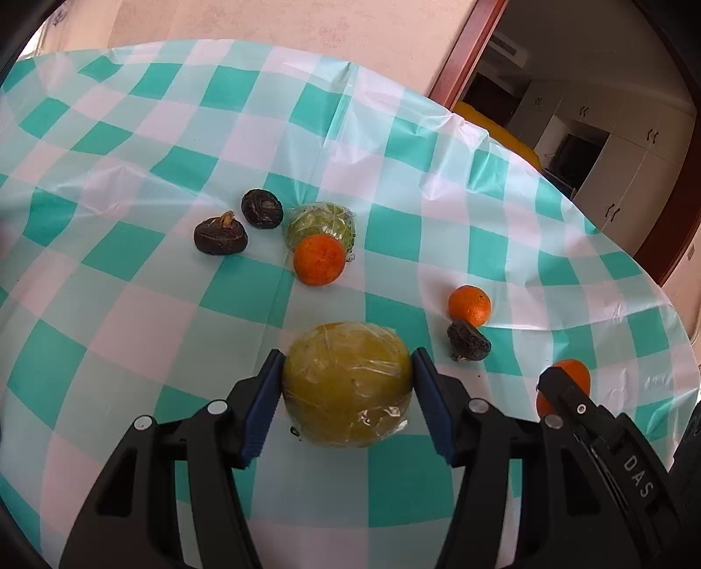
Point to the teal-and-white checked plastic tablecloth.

131,315

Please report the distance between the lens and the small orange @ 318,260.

0.185 metres.

